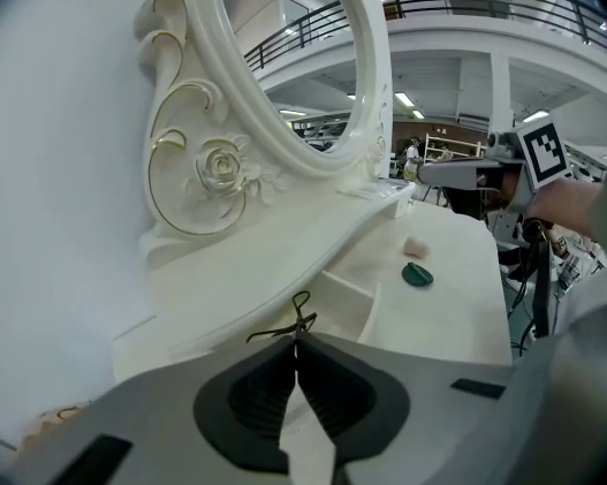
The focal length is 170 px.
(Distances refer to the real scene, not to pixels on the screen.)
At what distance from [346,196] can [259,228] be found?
226mm

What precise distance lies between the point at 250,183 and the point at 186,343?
20.6 cm

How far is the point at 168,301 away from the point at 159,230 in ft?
0.26

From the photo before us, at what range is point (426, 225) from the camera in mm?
466

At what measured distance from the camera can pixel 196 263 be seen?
0.19 meters

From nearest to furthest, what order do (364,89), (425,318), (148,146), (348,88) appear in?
(148,146), (425,318), (364,89), (348,88)

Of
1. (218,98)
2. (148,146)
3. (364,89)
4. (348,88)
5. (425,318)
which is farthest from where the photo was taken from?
(348,88)

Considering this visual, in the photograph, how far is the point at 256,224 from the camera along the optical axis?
26.0cm

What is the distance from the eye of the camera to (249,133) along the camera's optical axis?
20.0cm

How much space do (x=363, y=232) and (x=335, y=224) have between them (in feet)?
0.65

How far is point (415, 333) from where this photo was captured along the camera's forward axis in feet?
0.62

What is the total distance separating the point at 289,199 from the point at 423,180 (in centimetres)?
20.9

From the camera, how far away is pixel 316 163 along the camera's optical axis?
303 mm

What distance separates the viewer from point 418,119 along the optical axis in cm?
371.1

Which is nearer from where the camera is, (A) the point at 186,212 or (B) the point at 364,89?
(A) the point at 186,212

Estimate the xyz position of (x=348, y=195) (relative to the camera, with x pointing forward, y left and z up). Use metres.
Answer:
(0.393, -0.105, 0.110)

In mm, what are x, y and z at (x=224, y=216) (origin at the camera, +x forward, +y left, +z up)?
(212, 103, 35)

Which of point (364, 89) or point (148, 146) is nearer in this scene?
point (148, 146)

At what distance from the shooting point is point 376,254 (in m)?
0.35

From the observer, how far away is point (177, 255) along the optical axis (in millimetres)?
179

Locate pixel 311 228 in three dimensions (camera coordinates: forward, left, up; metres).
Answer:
(0.253, -0.012, 0.020)

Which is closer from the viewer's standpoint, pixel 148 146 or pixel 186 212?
pixel 148 146

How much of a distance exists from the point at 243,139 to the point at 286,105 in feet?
16.55
